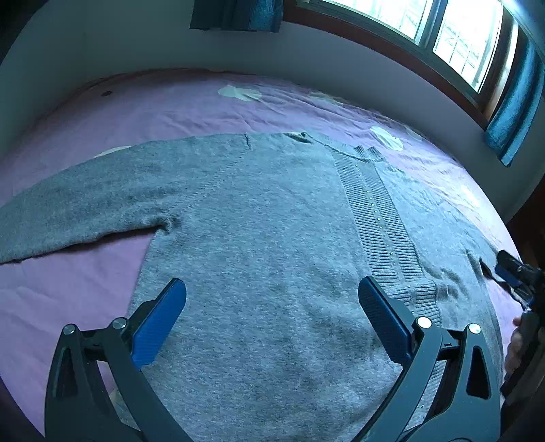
**Question:** Now find how far pixel (139, 122) is from the grey knitted cardigan at pixel (259, 218). Reply in plain English.
**Answer:** Close to 0.288 m.

**Question:** How far back from the lens is the grey knitted cardigan at pixel (259, 218)? Reply in plain English.
**Answer:** The grey knitted cardigan at pixel (259, 218) sits about 0.200 m away.

**Question:** What distance separates pixel (204, 145) from the pink bed sheet at pixel (143, 109)? Reply in plain English.
**Answer:** It's about 0.206 m.

**Question:** Which is the more faraway one, pixel (137, 93) or the pink bed sheet at pixel (143, 109)? Reply in plain English.
**Answer:** Pixel (137, 93) sits farther back.

**Question:** What's the distance to pixel (204, 145) from the camera position? Reply in plain English.
**Answer:** Depth: 0.264 m.

**Question:** Find the depth of pixel (342, 234). Reply in plain English.
**Answer:** It's roughly 0.210 m from the lens.

**Question:** I want the one farther from the camera, pixel (256, 247) or pixel (408, 188). Reply in plain English.
**Answer:** Pixel (408, 188) is farther.

